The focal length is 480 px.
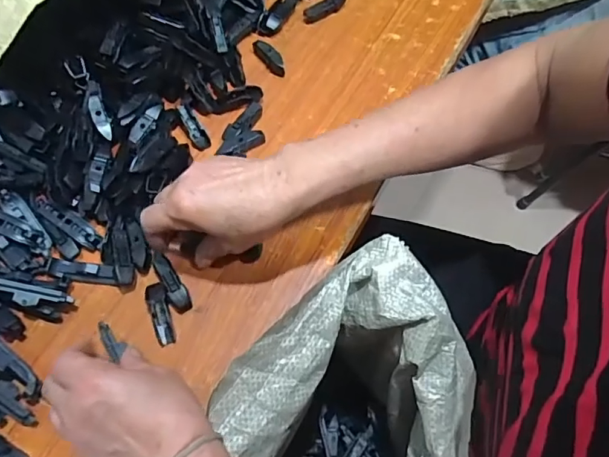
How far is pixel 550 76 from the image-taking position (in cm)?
33.7

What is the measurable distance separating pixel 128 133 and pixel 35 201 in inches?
4.24

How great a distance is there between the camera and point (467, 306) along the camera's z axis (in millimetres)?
525

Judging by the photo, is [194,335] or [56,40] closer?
[194,335]

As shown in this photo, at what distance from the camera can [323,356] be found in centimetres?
40.9

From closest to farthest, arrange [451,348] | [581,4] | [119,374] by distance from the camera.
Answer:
[119,374]
[451,348]
[581,4]

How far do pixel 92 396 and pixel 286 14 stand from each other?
0.451 metres

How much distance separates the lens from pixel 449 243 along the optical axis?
1.820 ft

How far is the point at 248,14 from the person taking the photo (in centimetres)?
54.3

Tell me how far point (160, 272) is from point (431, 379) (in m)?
0.253

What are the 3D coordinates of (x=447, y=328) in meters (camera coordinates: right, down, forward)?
(0.119, 0.083, 0.395)

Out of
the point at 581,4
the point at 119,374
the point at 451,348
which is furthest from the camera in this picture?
the point at 581,4

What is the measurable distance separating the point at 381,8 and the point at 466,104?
0.257 meters

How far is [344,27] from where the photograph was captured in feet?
1.796

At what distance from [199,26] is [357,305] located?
339 millimetres

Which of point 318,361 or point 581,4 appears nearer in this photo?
point 318,361

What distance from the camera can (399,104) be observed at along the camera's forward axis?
1.208 feet

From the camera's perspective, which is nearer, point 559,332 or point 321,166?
point 559,332

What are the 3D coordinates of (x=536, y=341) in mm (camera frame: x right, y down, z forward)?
(137, 67, 281)

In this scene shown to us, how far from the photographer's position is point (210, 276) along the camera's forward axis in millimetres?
432

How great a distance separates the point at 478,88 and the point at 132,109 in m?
0.324

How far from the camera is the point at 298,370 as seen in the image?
0.399 meters

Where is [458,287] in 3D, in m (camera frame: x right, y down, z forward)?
(0.171, 0.065, 0.527)
